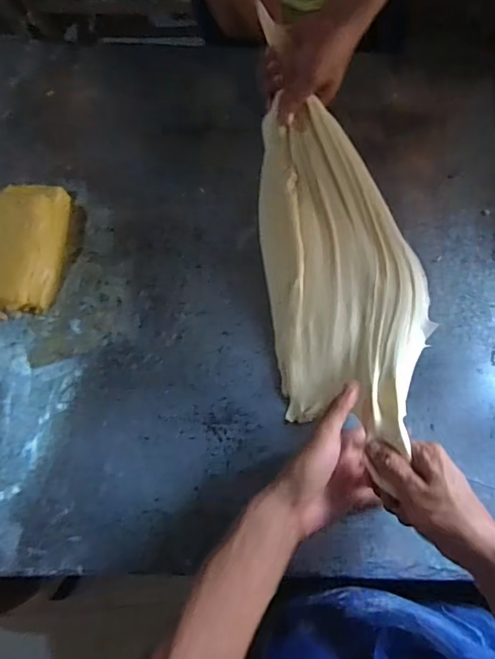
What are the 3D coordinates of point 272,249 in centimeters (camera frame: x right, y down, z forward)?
(3.1, -9.2, 57.0)

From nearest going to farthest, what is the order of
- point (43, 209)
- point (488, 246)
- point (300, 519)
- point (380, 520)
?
point (300, 519)
point (380, 520)
point (488, 246)
point (43, 209)

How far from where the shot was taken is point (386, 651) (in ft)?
1.345

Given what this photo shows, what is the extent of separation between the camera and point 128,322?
580 millimetres

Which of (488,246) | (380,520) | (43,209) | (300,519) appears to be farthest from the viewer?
(43,209)

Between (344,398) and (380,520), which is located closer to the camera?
(344,398)

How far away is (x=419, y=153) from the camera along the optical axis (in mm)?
584

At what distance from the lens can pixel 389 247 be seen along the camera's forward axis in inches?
21.64

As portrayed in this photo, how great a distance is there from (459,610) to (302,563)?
0.558 feet

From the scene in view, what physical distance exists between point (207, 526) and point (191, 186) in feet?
1.248

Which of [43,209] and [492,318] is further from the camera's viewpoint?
[43,209]

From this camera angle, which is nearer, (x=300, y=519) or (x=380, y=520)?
(x=300, y=519)

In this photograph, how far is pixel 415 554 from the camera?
0.494 m

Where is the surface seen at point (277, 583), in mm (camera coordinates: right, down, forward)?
(27, 204, 426)

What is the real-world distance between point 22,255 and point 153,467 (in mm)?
270

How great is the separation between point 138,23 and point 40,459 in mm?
1852

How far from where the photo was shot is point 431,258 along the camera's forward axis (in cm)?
55.6

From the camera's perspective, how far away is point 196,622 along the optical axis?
0.393 m

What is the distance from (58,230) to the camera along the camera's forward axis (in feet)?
2.000

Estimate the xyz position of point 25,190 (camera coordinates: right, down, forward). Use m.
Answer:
(-0.245, -0.160, 0.612)

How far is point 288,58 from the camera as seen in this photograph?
0.545 m

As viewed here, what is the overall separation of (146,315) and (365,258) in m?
0.249

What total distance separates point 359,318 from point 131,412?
25.6cm
